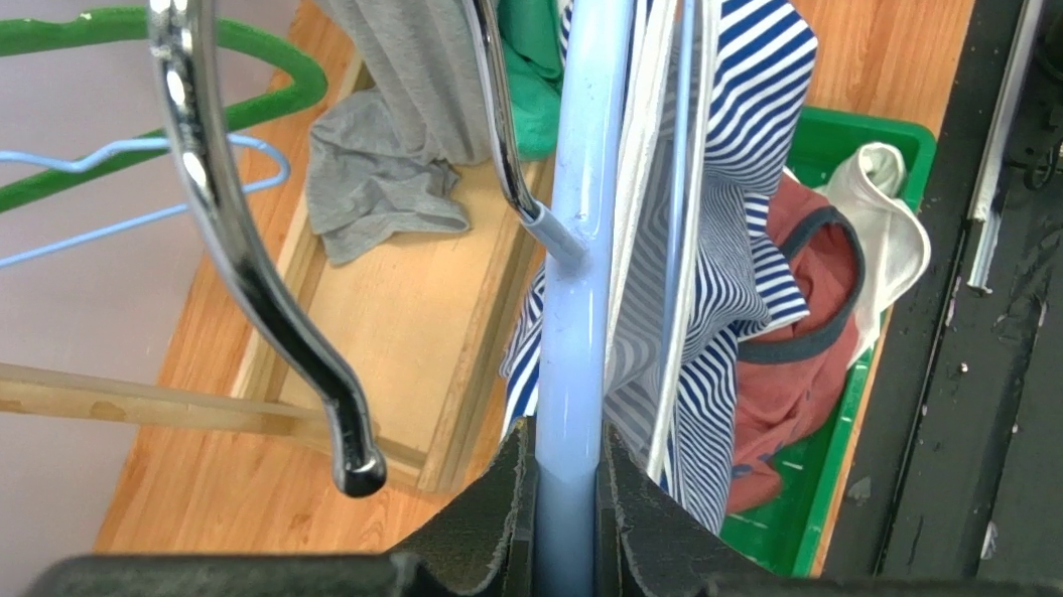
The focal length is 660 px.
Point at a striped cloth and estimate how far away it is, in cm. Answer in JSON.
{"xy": [749, 143], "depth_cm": 22.8}
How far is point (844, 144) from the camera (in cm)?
52.0
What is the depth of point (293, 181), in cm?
71.9
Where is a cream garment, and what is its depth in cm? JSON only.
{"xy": [866, 183], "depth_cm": 45.8}
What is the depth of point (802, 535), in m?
0.461
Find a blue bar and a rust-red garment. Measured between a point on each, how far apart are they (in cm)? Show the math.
Blue bar: at (574, 321), depth ~ 11.8 cm
Rust-red garment: at (793, 359), depth ~ 44.1 cm
Difference across the image ~ 14.9 cm
Depth difference = 44.1 - 11.8 = 32.3 cm
Distance = sqrt(difference across the image**2 + depth difference**2) = sqrt(14.9**2 + 32.3**2) = 35.6 cm
